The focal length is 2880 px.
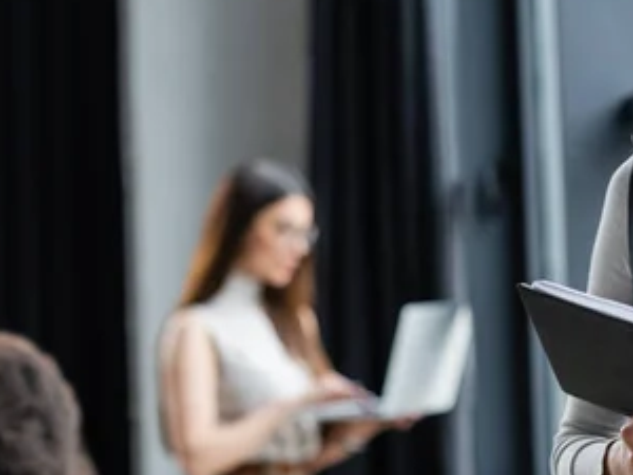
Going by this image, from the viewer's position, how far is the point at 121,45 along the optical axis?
9238mm

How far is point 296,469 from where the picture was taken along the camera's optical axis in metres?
6.78

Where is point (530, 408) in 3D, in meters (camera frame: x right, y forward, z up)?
(0.54, 7.27, -0.43)

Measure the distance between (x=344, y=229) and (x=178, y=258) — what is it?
1650 millimetres

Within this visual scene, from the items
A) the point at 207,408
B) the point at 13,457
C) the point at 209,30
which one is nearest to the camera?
the point at 13,457

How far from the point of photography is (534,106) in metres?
7.11

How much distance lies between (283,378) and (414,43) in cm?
89

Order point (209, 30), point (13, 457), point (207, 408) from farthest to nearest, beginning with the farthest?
point (209, 30), point (207, 408), point (13, 457)

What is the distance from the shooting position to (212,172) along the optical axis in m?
9.21

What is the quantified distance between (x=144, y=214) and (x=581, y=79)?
4501 millimetres

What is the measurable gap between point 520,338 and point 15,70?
2.65m

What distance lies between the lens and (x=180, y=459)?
665 cm

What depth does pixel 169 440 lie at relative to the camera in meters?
6.73

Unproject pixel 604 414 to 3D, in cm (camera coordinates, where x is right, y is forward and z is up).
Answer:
(24, 237, -15)

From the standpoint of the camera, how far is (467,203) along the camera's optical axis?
287 inches

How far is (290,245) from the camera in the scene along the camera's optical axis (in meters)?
7.10

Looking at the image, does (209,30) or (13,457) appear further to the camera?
(209,30)

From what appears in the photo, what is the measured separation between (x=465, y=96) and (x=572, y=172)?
7.96ft

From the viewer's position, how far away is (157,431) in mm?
9105

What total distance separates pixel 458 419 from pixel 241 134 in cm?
243

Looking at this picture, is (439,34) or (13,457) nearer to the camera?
(13,457)

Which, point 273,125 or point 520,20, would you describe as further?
point 273,125

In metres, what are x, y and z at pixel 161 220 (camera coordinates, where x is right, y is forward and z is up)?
(-0.49, 9.17, 0.05)
